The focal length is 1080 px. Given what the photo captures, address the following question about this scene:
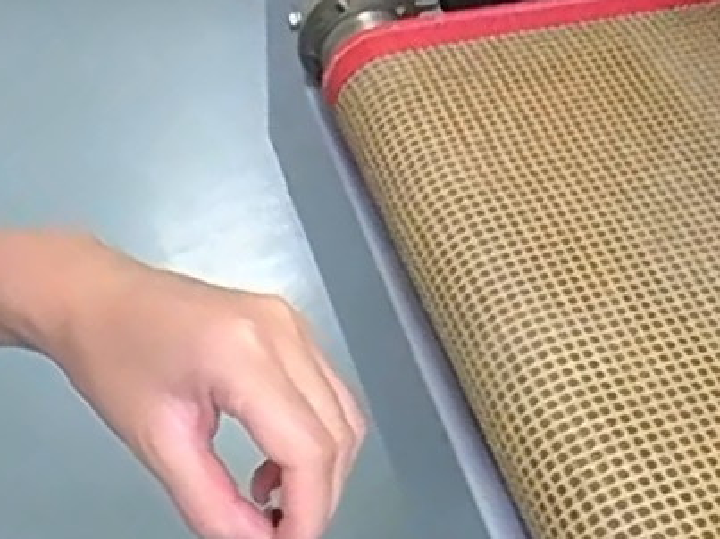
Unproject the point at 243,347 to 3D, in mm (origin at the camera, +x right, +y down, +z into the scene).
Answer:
(-33, 22, 312)

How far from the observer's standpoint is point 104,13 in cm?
198.4

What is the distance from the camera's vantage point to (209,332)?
0.31 metres

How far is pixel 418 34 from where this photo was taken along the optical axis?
519 mm

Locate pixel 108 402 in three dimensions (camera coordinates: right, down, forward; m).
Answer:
(-0.076, 0.040, 0.334)

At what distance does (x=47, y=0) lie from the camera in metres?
1.96

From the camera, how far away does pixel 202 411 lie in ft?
1.07

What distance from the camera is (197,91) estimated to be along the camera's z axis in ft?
6.63

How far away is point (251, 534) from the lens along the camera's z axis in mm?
316

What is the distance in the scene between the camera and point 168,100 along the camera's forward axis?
202.0cm

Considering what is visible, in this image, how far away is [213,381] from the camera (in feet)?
1.02

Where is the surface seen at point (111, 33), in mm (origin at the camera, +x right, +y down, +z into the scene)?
(-454, -435, 2005)

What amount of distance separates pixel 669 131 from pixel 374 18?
161mm
